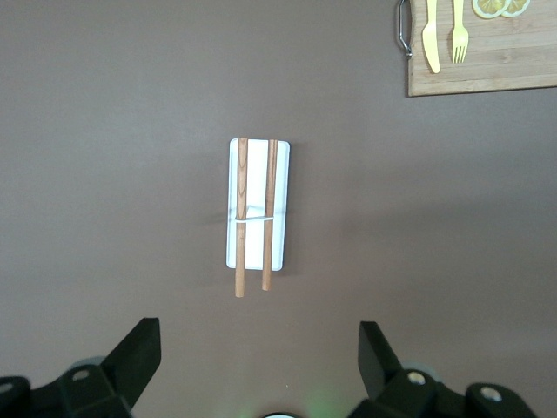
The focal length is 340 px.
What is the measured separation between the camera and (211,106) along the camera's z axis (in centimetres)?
59.2

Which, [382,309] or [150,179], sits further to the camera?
[382,309]

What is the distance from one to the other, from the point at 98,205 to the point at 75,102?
0.609 ft

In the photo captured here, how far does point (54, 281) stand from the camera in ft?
2.145

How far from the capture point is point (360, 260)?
25.36 inches

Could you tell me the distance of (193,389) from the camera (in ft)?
2.297

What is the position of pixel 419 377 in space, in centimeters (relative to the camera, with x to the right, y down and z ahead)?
(4.6, 5.5, 11.1)

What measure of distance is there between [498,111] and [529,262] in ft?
0.969

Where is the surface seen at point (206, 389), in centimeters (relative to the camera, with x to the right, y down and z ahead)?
(-15.6, 37.0, 70.0)

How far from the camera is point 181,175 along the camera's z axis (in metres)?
0.616

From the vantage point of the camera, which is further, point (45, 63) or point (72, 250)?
point (72, 250)

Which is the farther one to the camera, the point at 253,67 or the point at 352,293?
the point at 352,293

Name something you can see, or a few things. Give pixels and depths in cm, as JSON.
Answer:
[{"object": "white rack", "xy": [258, 204], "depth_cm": 55.9}]

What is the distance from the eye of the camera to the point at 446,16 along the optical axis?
0.550 meters

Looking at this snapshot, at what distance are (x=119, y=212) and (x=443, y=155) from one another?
0.604 metres

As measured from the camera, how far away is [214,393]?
2.301 feet

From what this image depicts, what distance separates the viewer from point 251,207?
557mm

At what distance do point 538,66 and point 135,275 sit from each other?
0.813 meters
